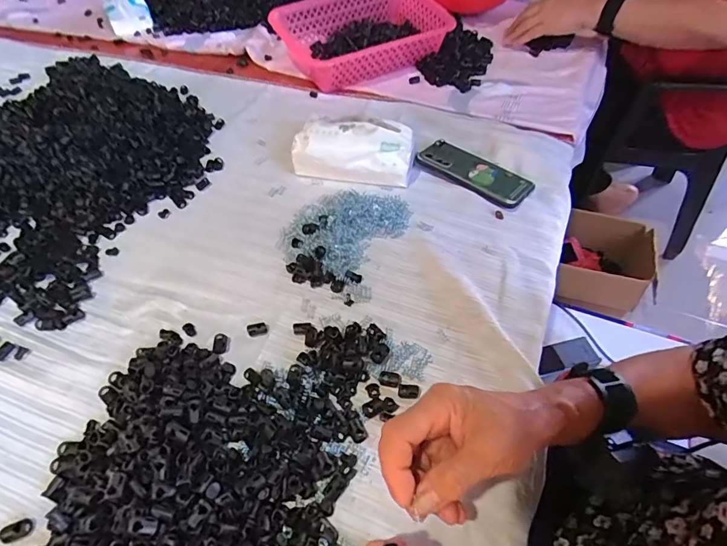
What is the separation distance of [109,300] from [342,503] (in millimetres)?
347

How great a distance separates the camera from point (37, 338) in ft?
1.523

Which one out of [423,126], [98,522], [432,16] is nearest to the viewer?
[98,522]

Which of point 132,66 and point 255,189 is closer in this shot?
point 255,189

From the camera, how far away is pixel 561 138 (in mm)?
684

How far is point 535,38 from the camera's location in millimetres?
865

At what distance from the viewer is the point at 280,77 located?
0.811 meters

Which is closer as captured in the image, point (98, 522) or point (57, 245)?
point (98, 522)

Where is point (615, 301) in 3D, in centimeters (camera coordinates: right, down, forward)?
(53.4, 6.0, 91.5)

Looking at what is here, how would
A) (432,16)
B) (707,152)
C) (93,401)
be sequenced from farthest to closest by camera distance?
(707,152), (432,16), (93,401)

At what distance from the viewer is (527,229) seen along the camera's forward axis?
1.833 ft

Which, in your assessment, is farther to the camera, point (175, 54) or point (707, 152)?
point (707, 152)

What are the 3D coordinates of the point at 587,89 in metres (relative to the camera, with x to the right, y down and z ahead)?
(0.417, -0.342, 0.803)

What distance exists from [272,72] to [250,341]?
0.586 metres

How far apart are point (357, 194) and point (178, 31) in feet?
2.179

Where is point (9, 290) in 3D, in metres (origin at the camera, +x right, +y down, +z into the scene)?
(-0.409, 0.020, 0.500)

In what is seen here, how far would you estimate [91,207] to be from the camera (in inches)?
22.60

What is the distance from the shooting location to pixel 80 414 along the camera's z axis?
0.415m

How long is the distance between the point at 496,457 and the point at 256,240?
1.283 ft

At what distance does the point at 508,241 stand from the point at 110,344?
0.472 metres

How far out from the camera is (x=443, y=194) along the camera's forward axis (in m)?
0.598

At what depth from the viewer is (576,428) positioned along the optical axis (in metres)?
0.309

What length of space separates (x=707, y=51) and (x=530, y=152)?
1.446 feet
